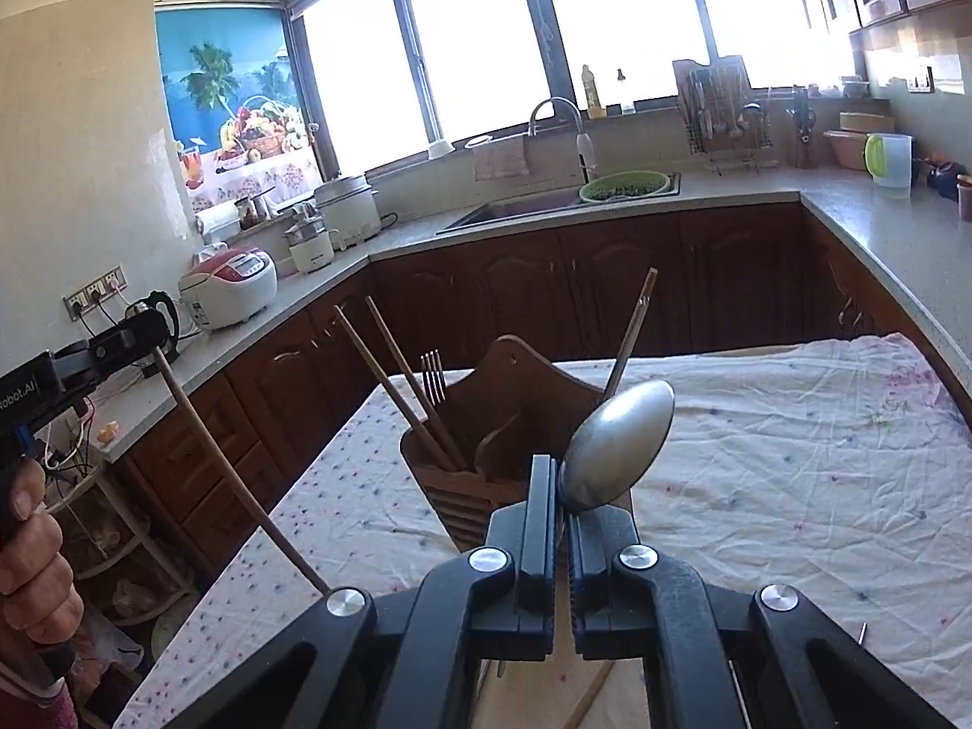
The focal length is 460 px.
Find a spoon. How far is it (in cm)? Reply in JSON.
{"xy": [616, 445], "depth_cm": 10.0}
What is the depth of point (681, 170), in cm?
160.8
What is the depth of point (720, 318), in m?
1.338
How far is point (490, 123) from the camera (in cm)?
195.0
